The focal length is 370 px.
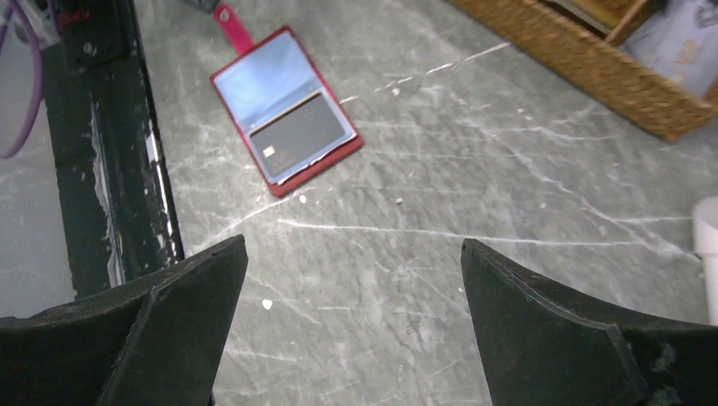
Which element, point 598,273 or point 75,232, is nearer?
point 598,273

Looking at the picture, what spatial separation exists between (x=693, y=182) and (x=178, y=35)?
1.776 feet

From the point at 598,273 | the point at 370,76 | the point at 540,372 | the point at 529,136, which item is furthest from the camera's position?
the point at 370,76

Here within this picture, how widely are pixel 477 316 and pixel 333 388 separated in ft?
0.830

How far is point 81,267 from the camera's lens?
37.9cm

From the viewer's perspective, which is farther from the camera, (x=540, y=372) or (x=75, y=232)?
(x=75, y=232)

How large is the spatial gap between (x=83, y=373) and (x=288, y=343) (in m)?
0.299

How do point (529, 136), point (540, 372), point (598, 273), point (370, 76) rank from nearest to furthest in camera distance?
point (540, 372) → point (598, 273) → point (529, 136) → point (370, 76)

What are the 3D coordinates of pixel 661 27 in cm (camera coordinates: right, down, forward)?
(27.7, -16.3, 34.0)

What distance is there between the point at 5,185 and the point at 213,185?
250 mm

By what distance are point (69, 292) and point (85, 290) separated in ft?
0.068

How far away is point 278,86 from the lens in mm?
377

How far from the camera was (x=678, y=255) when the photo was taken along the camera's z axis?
12.33 inches

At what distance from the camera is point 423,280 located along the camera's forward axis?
0.337 meters

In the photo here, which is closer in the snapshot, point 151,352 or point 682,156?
point 151,352

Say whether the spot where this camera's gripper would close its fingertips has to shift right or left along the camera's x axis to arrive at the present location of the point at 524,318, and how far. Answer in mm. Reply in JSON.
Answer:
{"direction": "right", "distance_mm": 45}

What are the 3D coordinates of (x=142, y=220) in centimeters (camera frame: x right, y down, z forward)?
(-23.4, 2.0, 38.4)

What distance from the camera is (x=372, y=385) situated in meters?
0.328

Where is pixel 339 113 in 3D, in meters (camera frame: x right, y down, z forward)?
(-0.026, -0.087, 0.366)

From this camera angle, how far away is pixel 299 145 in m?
0.363

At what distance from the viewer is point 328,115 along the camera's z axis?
0.366 m

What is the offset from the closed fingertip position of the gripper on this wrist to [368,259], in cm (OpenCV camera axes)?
(0.9, 3.6, 19.8)

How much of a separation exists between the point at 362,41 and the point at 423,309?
0.911 ft

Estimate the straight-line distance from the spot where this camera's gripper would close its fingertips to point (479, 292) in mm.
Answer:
52

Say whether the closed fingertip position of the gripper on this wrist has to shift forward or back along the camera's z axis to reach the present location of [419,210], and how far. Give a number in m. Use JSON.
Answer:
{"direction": "forward", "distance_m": 0.199}

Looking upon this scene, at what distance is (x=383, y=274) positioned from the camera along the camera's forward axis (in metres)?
0.343

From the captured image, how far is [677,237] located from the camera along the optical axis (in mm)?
316
